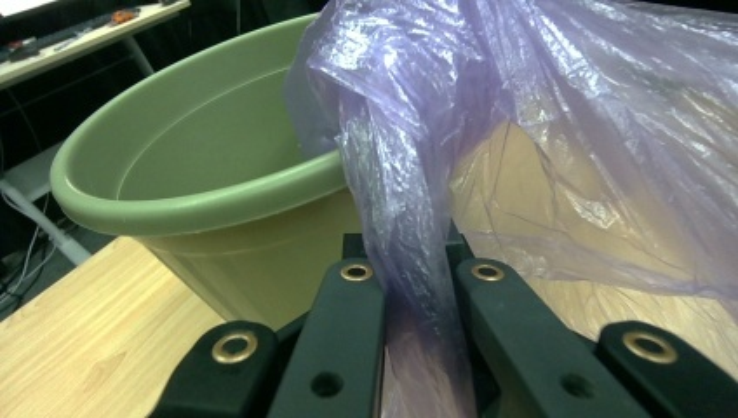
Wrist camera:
Question: Locate the tub and estimate the distance from the camera (inches).
Answer: x=201, y=157, 10 inches

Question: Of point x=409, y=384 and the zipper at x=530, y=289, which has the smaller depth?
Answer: not in this picture

